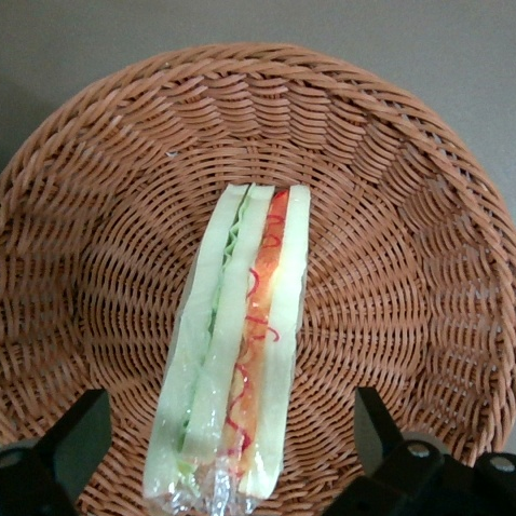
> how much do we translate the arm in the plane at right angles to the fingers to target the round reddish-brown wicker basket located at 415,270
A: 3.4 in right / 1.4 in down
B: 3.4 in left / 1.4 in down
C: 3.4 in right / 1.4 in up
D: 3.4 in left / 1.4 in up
C
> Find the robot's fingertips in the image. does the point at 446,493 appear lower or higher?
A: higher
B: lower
B
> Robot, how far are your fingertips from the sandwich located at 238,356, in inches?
0.7 in.
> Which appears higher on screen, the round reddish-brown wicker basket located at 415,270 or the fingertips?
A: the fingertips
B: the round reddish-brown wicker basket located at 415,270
B
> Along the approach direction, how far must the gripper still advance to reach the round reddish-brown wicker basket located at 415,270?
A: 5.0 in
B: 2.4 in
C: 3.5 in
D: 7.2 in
C
